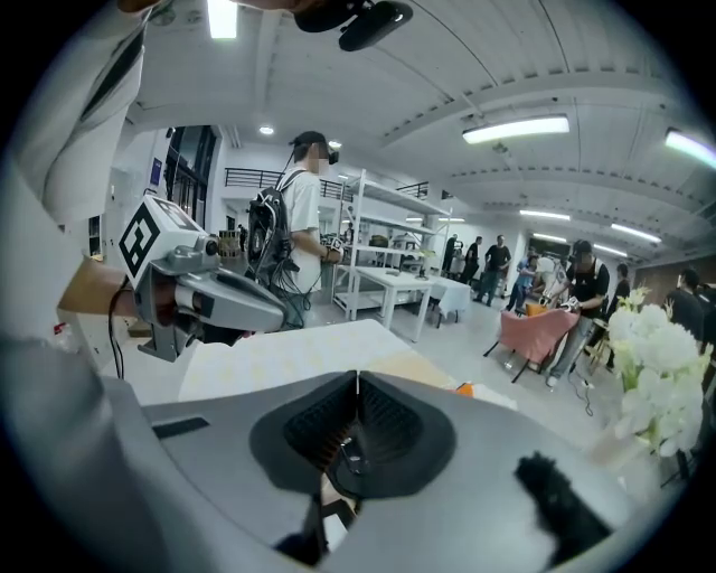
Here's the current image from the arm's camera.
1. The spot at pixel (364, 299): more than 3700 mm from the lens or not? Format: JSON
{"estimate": false}
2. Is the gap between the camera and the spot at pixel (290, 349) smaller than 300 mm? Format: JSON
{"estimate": false}
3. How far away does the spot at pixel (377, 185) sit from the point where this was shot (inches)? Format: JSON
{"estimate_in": 80.8}
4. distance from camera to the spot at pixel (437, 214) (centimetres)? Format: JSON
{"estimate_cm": 308.1}
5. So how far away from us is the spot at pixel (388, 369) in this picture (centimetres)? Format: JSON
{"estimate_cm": 40.8}
